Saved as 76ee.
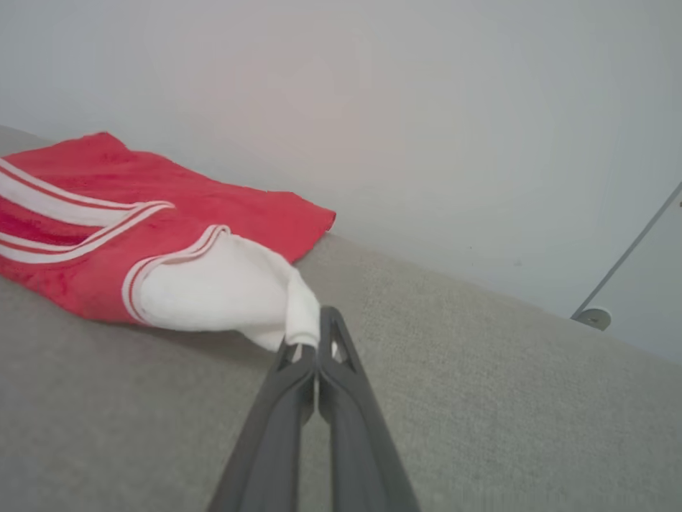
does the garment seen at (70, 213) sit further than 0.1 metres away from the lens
Yes

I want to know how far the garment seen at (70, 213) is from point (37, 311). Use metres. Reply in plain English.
Between the garment seen at (70, 213) and point (37, 311), the distance is 0.066 metres.

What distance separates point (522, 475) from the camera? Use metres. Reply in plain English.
Along the camera's viewing axis, point (522, 475) is 0.205 metres out.

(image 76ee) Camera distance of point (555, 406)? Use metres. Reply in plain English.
In camera coordinates, point (555, 406) has a depth of 0.251 metres.

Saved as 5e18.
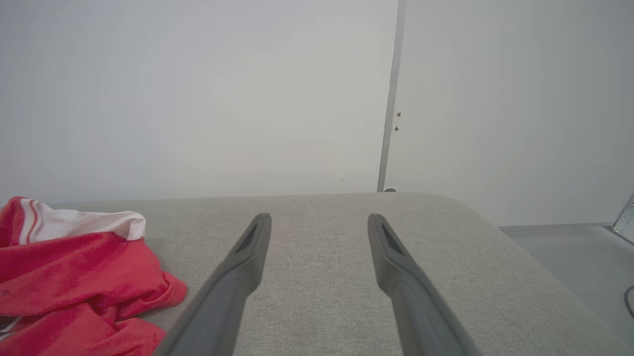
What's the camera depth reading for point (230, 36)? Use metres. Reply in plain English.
The range from the camera to point (230, 36) is 0.490 metres.

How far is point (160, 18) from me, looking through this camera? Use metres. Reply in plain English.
The distance between the camera and point (160, 18) comes out to 0.464 metres.

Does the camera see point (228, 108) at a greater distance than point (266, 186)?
No

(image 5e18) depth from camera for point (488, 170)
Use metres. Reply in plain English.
Point (488, 170) sits 0.701 metres from the camera.

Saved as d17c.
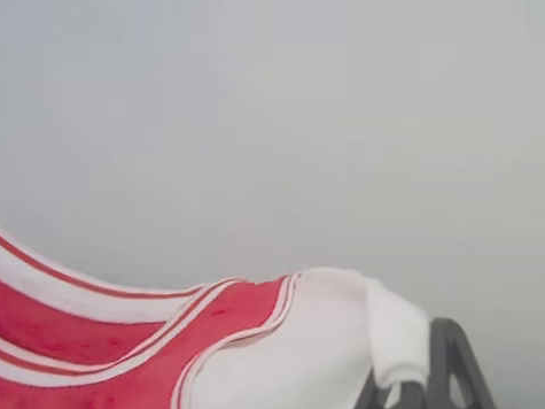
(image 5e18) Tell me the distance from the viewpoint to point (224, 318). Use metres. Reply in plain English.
The z-distance from the camera to point (224, 318) is 0.066 metres.

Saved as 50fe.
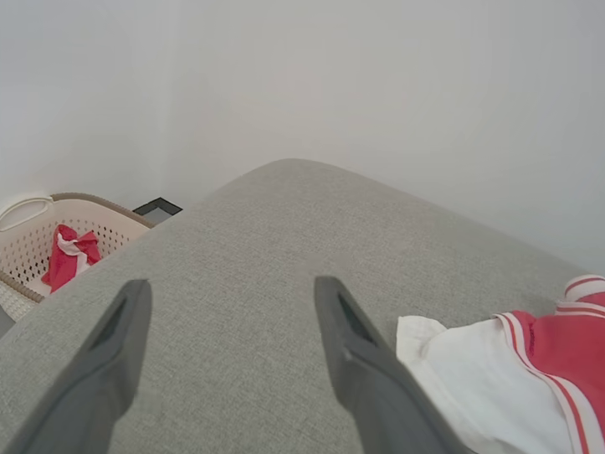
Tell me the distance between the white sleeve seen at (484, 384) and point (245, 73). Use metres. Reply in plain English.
The segment joining the white sleeve seen at (484, 384) and point (245, 73) has a length of 0.626 metres.

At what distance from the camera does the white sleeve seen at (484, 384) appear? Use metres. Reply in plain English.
Seen from the camera, the white sleeve seen at (484, 384) lies at a depth of 0.273 metres.

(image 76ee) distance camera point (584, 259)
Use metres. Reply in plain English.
The scene depth at point (584, 259) is 0.465 metres.

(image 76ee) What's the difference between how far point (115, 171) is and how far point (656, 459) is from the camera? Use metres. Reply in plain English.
From the camera, point (115, 171) is more distant than point (656, 459) by 0.095 metres.

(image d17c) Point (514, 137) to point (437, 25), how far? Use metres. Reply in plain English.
The 3D distance between point (514, 137) and point (437, 25) comes to 0.100 metres.

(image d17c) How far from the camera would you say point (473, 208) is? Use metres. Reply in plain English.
Point (473, 208) sits 0.452 metres from the camera.

